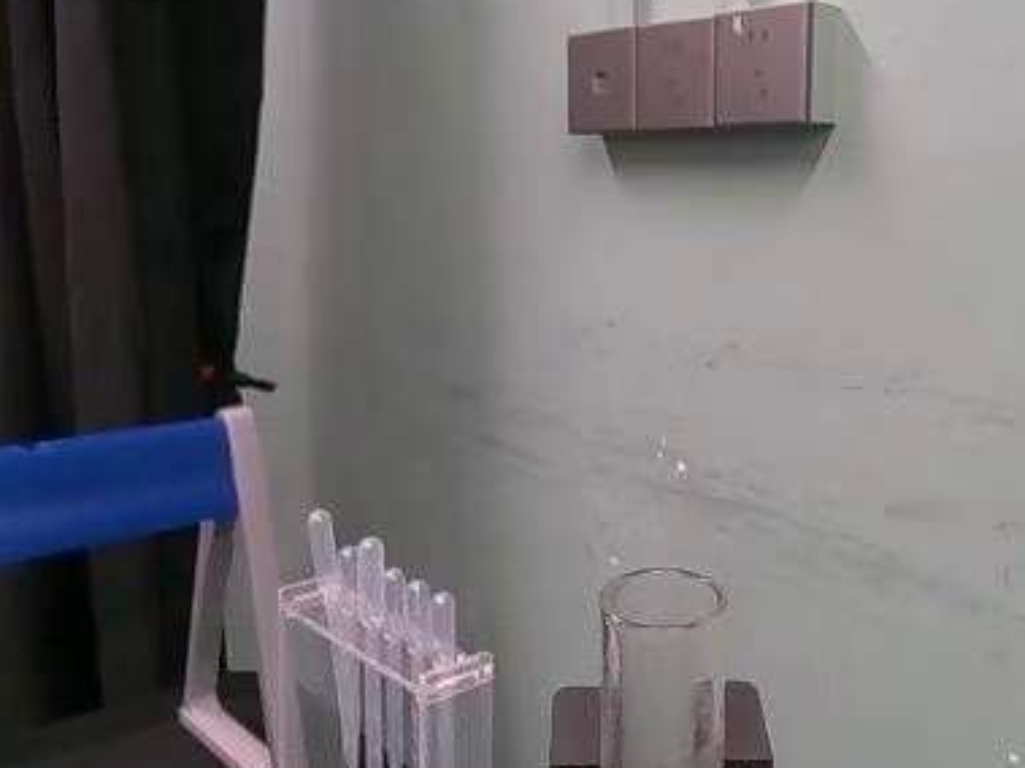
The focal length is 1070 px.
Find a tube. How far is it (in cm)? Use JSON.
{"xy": [663, 685], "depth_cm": 14.4}
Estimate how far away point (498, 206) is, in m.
1.097
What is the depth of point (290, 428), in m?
1.501
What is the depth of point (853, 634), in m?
0.807
